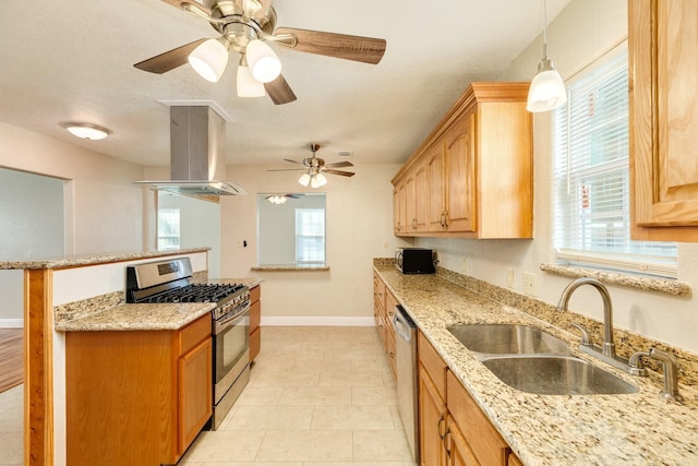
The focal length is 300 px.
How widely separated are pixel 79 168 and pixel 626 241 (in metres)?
5.26

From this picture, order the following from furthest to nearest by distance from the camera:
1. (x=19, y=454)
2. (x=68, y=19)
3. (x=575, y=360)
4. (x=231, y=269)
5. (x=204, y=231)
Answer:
1. (x=204, y=231)
2. (x=231, y=269)
3. (x=19, y=454)
4. (x=68, y=19)
5. (x=575, y=360)

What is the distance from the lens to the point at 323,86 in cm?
227

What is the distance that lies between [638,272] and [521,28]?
4.46ft

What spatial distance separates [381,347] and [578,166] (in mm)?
2905

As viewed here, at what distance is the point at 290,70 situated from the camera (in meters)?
2.06

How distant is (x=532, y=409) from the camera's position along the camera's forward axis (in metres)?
0.82

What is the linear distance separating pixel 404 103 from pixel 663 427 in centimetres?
242

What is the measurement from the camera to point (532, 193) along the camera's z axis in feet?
5.60

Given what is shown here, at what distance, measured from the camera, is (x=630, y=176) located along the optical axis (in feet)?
2.34

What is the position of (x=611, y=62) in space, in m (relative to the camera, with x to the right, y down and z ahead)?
(1.08, -0.70, 1.24)

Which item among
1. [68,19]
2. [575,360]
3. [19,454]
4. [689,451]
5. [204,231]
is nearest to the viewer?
[689,451]

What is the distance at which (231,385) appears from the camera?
7.77 ft

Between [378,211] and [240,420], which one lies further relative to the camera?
[378,211]

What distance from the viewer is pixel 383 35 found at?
1.70 meters

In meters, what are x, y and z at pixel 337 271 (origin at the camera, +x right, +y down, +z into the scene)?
(-0.18, 0.59, 4.66)

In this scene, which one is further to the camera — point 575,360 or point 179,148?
point 179,148

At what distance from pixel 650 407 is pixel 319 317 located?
411 centimetres

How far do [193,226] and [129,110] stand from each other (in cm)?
458

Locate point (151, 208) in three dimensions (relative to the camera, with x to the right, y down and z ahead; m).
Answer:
(-3.24, -0.39, 4.94)

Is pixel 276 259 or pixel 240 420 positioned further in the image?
pixel 276 259

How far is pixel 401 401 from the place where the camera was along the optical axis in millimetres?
2047

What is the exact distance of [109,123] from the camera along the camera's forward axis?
3.04 meters
